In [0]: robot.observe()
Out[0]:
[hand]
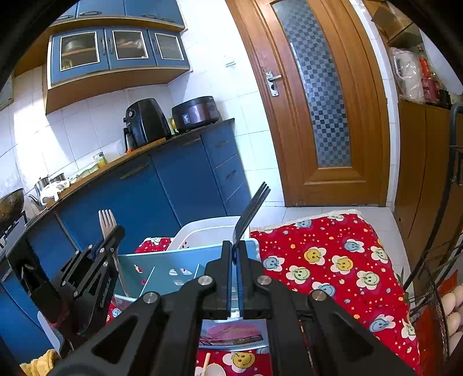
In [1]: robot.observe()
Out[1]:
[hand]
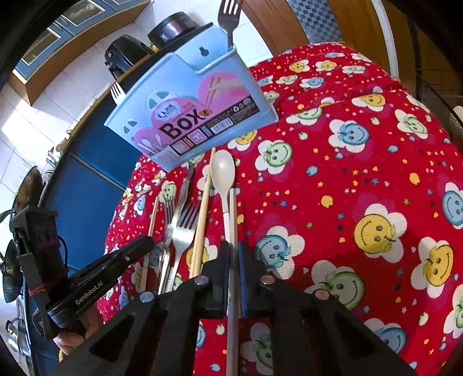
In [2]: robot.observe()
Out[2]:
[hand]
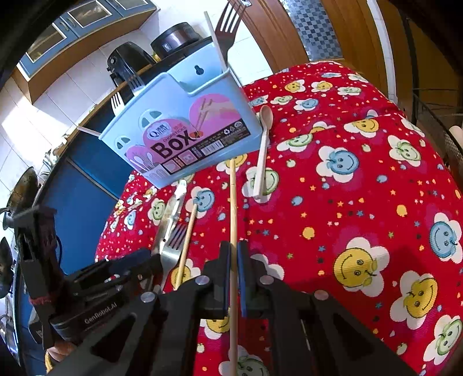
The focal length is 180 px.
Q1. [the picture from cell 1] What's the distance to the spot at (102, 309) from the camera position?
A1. Maybe 22.2 centimeters.

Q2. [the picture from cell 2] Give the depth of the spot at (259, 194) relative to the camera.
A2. The camera is 14.6 centimeters from the spot at (259, 194).

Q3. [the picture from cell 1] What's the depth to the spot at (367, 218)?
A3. About 9.0 centimeters.

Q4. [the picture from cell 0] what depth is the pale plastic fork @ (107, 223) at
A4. Roughly 18.9 centimeters from the viewpoint.

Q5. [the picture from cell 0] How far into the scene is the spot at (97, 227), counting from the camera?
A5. 49.6 centimeters or so.

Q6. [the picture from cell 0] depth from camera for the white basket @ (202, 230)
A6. 32.4 centimeters.

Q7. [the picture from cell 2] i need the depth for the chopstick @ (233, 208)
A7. The chopstick @ (233, 208) sits about 14.5 centimeters away.

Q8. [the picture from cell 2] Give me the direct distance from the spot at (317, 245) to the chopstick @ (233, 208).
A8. Approximately 7.2 centimeters.

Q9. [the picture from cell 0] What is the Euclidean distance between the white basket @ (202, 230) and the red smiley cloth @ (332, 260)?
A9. Approximately 23.8 centimeters.

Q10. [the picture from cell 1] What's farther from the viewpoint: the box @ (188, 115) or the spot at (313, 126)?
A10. The box @ (188, 115) lies farther out.

